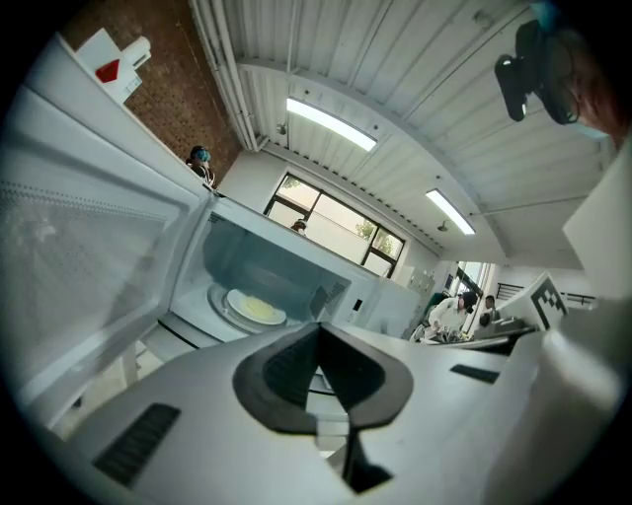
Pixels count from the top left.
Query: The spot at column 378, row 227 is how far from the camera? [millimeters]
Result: 3364 millimeters
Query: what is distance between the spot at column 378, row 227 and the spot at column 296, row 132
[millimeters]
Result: 2640 millimeters
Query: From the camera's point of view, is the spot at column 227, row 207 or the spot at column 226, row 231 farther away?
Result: the spot at column 226, row 231
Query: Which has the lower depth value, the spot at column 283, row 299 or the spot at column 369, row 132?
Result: the spot at column 283, row 299
